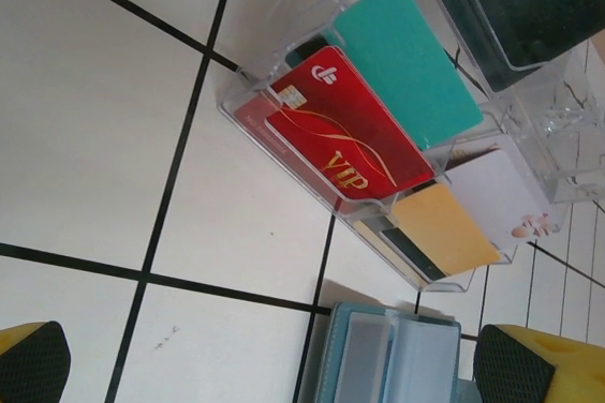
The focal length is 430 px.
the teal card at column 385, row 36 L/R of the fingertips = Right
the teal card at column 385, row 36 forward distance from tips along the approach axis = 11 cm
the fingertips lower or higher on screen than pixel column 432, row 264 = Lower
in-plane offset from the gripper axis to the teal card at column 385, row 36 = Right: 5 cm, then up: 5 cm
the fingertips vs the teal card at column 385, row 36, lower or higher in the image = Lower
